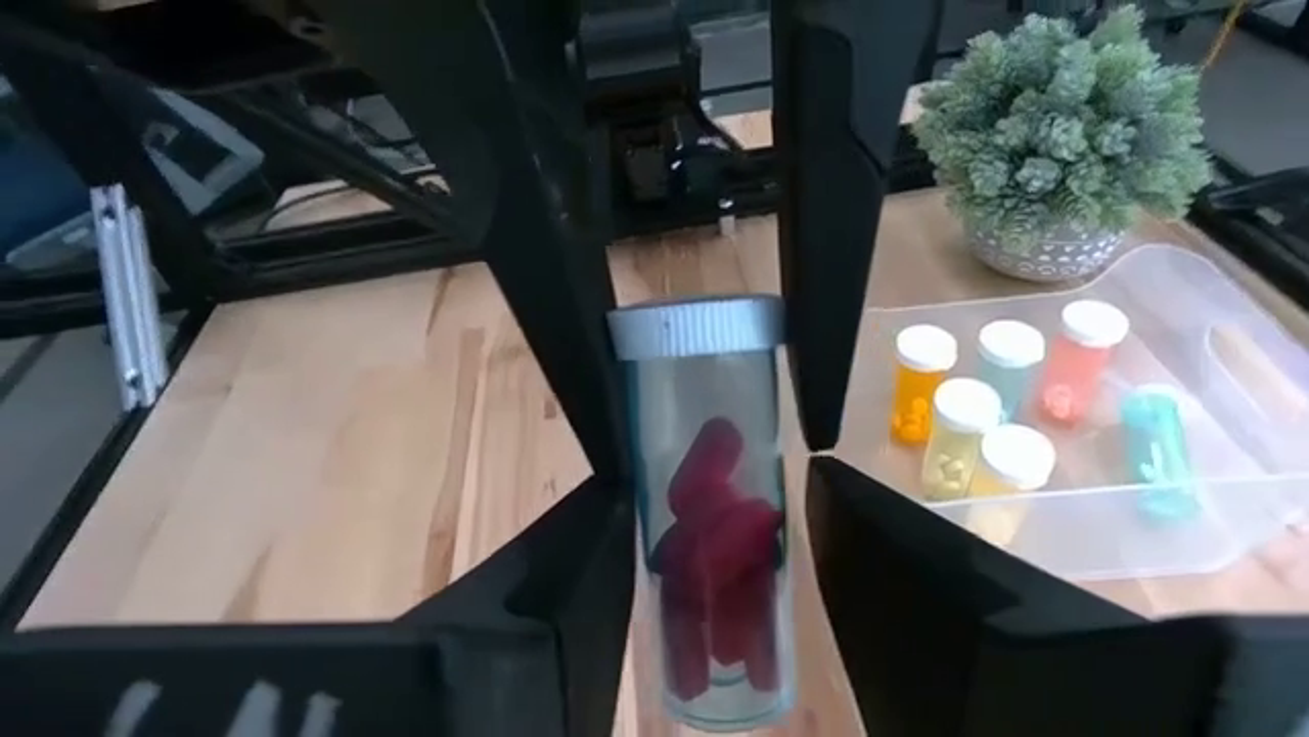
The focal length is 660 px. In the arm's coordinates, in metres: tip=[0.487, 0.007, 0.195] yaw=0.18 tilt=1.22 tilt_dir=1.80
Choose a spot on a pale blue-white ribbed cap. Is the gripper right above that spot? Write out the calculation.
Pale blue-white ribbed cap: pixel (706, 326)
Going straight down, the gripper lands at: (733, 479)
Gap right in the image ≈ -0.002 m
Gap up in the image ≈ -0.003 m
Image right, in the arm's axes = (cos(yaw), sin(yaw)) = (cos(0.18), sin(0.18)) = (0.984, 0.179)
Image up, in the arm's axes = (-sin(yaw), cos(yaw)) = (-0.179, 0.984)
Move = gap right × image right + gap up × image up = -0.002 × (0.984, 0.179) + (-0.003) × (-0.179, 0.984) = (-0.001, -0.003) m
New position = tip + move = (0.487, 0.007) + (-0.001, -0.003) = (0.486, 0.004) m
Length of the move = √((-0.001)² + (-0.003)²) = 0.003 m
Lined up (within 0.02 m)? 0.003 < 0.02, so yes
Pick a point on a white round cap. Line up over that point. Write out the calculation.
White round cap: pixel (1015, 447)
Going straight down, the gripper lands at: (733, 479)
Gap right in the image ≈ 0.112 m
Gap up in the image ≈ 0.109 m
Image right, in the arm's axes = (cos(yaw), sin(yaw)) = (cos(0.18), sin(0.18)) = (0.984, 0.179)
Image up, in the arm's axes = (-sin(yaw), cos(yaw)) = (-0.179, 0.984)
Move = gap right × image right + gap up × image up = 0.112 × (0.984, 0.179) + 0.109 × (-0.179, 0.984) = (0.091, 0.127) m
New position = tip + move = (0.487, 0.007) + (0.091, 0.127) = (0.578, 0.134) m
Length of the move = √(0.091² + 0.127²) = 0.156 m
Lined up before the move (within 0.02 m)? 0.156 ≥ 0.02, so no
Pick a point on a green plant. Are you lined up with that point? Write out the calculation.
Green plant: pixel (1056, 129)
Going straight down, the gripper lands at: (733, 479)
Gap right in the image ≈ 0.181 m
Gap up in the image ≈ 0.266 m
Image right, in the arm's axes = (cos(yaw), sin(yaw)) = (cos(0.18), sin(0.18)) = (0.984, 0.179)
Image up, in the arm's axes = (-sin(yaw), cos(yaw)) = (-0.179, 0.984)
Move = gap right × image right + gap up × image up = 0.181 × (0.984, 0.179) + 0.266 × (-0.179, 0.984) = (0.130, 0.294) m
New position = tip + move = (0.487, 0.007) + (0.130, 0.294) = (0.617, 0.301) m
Length of the move = √(0.130² + 0.294²) = 0.321 m
Lined up (within 0.02 m)? 0.321 ≥ 0.02, so no
